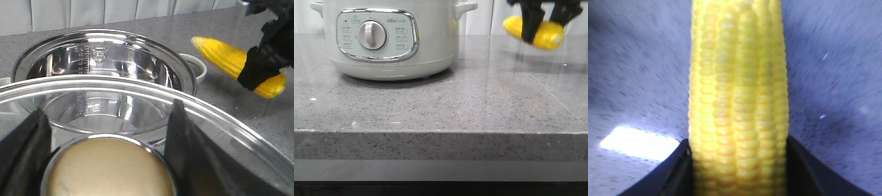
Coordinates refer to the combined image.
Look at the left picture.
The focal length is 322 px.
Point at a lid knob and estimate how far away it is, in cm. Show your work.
Location: (111, 190)
Edges: (40, 185), (176, 185)
Span in the image = 176 − 40 = 136 px
True span ≈ 3.9 cm
Depth = focal length × true span ÷ span in the image = 322 × 3.9 ÷ 136 = 9.2 cm
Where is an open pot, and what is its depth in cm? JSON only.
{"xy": [101, 56], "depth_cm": 52.5}
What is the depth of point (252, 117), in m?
0.568
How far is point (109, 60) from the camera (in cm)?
52.7
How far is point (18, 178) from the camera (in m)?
0.083
